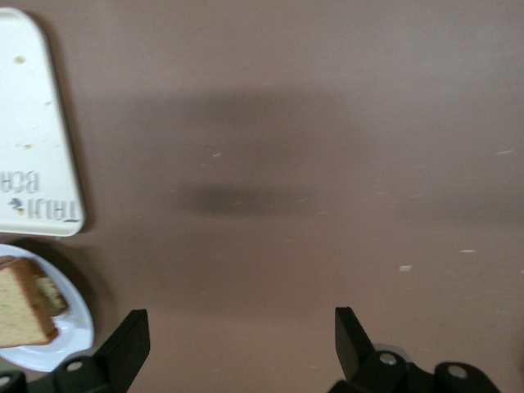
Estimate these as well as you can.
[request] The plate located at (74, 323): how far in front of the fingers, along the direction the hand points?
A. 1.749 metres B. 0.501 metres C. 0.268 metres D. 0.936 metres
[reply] C
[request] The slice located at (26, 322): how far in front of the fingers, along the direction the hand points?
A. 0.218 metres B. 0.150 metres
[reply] A
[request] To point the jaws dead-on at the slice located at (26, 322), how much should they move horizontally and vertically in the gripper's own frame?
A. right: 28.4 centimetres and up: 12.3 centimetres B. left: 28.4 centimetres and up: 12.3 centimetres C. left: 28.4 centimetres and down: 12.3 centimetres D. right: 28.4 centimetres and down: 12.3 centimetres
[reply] C
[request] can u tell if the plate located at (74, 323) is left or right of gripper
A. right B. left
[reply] B
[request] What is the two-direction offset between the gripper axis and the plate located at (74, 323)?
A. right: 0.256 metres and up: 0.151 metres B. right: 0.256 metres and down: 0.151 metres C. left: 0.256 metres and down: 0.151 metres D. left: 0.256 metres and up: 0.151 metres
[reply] C
